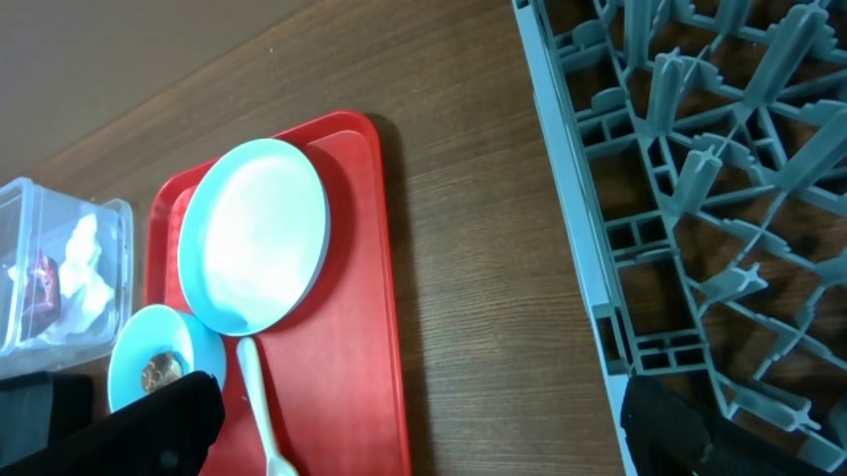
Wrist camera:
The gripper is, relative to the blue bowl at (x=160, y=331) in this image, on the right.
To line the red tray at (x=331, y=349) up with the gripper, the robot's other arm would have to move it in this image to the right.
